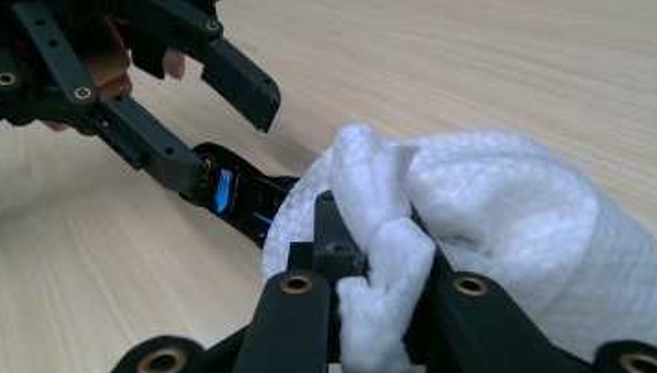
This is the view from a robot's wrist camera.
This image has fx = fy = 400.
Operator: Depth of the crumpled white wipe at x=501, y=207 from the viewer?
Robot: 0.093 m
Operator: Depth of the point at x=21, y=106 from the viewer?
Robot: 0.137 m
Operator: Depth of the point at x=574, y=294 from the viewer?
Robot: 0.091 m
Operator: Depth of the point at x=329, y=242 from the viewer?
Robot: 0.080 m
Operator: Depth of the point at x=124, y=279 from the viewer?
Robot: 0.217 m
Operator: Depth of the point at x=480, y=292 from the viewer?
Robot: 0.067 m
